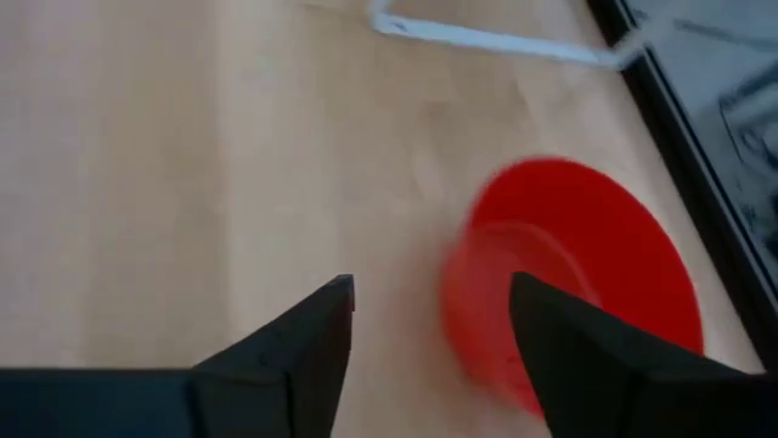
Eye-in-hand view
How much space is there between your fingertips and the red bowl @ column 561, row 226, in centimeters?
13.2 cm.

